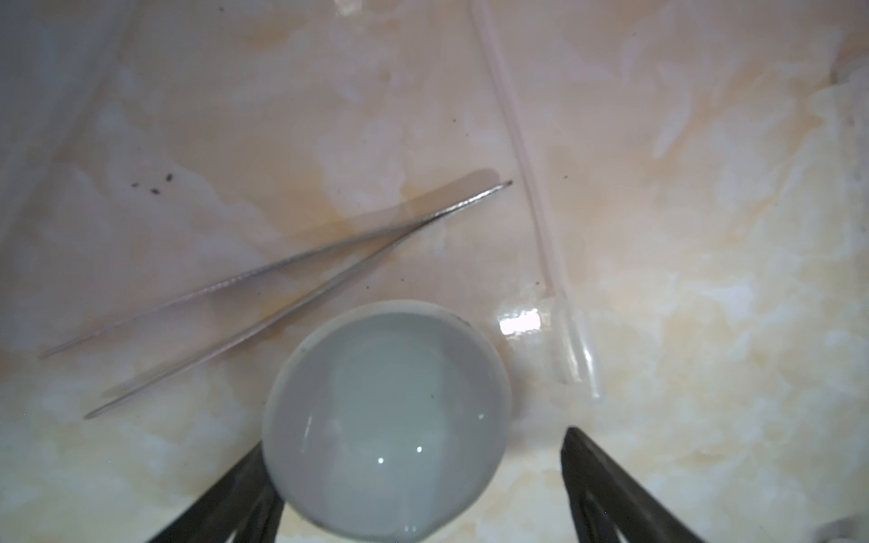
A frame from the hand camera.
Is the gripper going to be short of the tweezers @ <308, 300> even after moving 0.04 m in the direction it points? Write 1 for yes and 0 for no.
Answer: 0
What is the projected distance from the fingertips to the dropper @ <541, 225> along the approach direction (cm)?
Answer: That'd be 3.3 cm.
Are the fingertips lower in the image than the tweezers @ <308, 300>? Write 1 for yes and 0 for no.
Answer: 1.
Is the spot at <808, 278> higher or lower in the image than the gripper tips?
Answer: The spot at <808, 278> is higher in the image.
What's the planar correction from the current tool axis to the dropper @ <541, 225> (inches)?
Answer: In the end effector's frame, pointing the fingers straight at the dropper @ <541, 225> calls for a shift of 1.6 in to the right and 2.2 in up.
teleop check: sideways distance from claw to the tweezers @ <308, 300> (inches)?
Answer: 1.4 in to the left, approximately.
